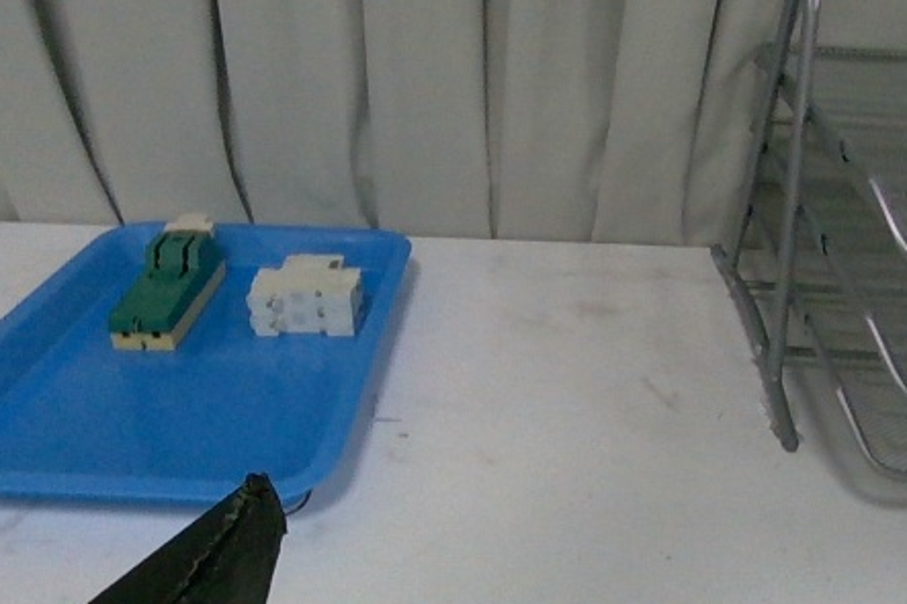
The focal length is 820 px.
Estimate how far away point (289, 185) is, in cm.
72.5
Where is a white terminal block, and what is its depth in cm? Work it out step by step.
Position in the image: (306, 299)
Opposite edges: (248, 295), (361, 295)
Span in pixels = 361 - 248 = 113 px
Physical span ≈ 8.1 cm
Depth = focal length × physical span / span in pixels = 820 × 8.1 / 113 = 58.8 cm
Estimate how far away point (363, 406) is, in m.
0.54
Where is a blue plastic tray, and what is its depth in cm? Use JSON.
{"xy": [15, 430], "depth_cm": 50.8}
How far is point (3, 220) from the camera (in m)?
0.77
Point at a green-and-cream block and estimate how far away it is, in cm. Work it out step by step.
Position in the image: (168, 285)
Opposite edges: (142, 275), (204, 307)
Span in pixels = √((204 - 142)² + (307 - 275)²) = 70 px
Physical span ≈ 5.1 cm
Depth = focal length × physical span / span in pixels = 820 × 5.1 / 70 = 59.7 cm
